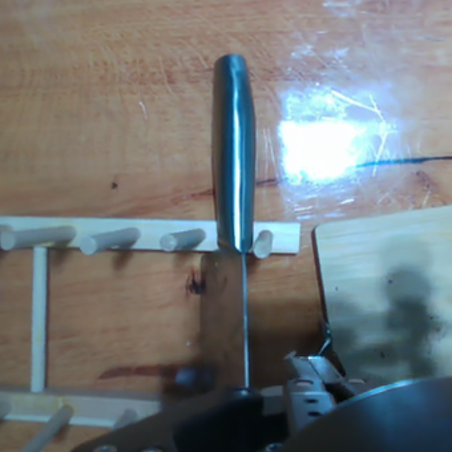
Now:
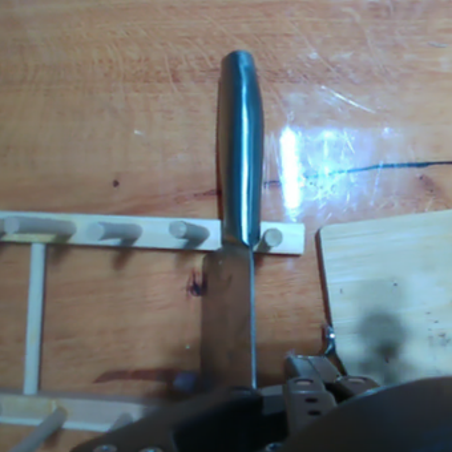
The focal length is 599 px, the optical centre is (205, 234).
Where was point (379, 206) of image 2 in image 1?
[376, 203]
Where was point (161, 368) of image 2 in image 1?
[163, 365]
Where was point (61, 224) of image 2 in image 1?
[60, 230]
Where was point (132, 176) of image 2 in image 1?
[130, 177]
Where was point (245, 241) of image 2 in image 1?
[237, 247]
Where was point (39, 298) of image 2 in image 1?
[43, 299]
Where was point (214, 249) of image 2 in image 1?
[211, 250]
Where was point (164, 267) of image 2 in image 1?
[163, 267]
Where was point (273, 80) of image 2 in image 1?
[267, 78]
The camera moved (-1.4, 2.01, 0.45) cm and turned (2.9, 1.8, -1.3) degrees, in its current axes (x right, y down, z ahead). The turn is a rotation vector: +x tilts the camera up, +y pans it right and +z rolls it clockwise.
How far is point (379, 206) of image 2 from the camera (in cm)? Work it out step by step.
In image 1: (376, 203)
Lens distortion: small
Without the rotation = (376, 203) rotated by (-2.9, -1.8, 1.3) degrees = (356, 237)
Shift in y = 237 - 206 = 31 px
Pixels from centre = 237 - 234 = 3 px
Depth = (focal length · move down - pixels from centre · move ahead) / shift = (599 · 2.01 - 3 · 0.45) / 31 = (1203.99 - 1.35) / 31 = 1202.64 / 31 = 38.8 cm
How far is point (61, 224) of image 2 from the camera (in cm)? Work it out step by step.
In image 1: (60, 230)
Lens distortion: small
Without the rotation = (60, 230) rotated by (-2.9, -1.8, 1.3) degrees = (40, 257)
Shift in y = 257 - 224 = 33 px
Pixels from centre = 257 - 234 = 23 px
Depth = (focal length · move down - pixels from centre · move ahead) / shift = (599 · 2.01 - 23 · 0.45) / 33 = (1203.99 - 10.35) / 33 = 1193.64 / 33 = 36.2 cm
